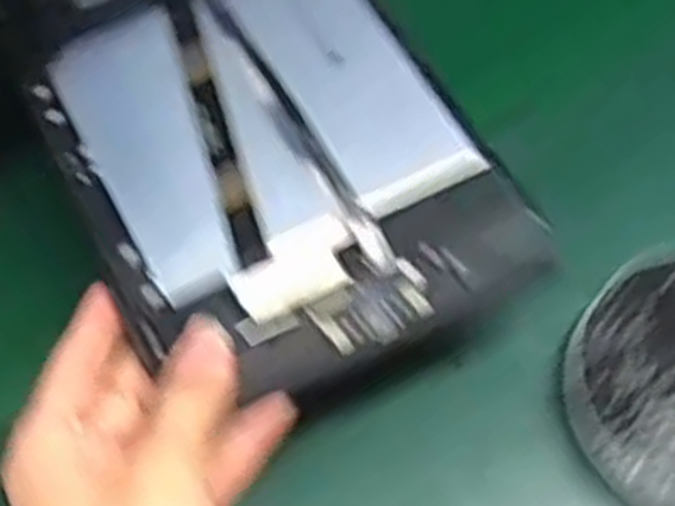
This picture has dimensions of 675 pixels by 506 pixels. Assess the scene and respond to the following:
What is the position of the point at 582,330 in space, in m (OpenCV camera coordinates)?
(0.099, 0.032, 0.463)

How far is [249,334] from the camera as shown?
398 mm

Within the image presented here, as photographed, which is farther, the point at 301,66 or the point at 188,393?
the point at 301,66

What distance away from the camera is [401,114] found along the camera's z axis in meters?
0.446

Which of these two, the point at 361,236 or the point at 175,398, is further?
the point at 361,236

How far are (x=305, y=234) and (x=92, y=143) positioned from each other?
3.78 inches

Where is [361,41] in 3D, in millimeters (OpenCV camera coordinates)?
(9, -87, 464)

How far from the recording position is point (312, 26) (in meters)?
0.471

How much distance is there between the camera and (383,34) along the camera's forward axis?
0.465m

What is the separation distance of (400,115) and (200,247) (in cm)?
9.7

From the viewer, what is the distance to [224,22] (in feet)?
1.542

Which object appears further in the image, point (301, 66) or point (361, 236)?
point (301, 66)

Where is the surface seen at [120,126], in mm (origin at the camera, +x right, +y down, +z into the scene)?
(-86, -51, 444)

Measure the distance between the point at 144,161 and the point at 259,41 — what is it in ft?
0.243

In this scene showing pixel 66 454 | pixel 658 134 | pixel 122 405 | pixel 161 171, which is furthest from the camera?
pixel 658 134

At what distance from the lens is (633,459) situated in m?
0.435

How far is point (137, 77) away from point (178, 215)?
7.0 centimetres

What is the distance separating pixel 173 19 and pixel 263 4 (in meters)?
0.039

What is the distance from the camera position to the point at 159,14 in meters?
0.470

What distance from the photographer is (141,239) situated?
41.7 centimetres

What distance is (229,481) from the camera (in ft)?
1.261

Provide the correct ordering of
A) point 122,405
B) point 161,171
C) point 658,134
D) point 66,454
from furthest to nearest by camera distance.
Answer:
point 658,134, point 161,171, point 122,405, point 66,454

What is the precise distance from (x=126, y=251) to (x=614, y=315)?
0.656 feet
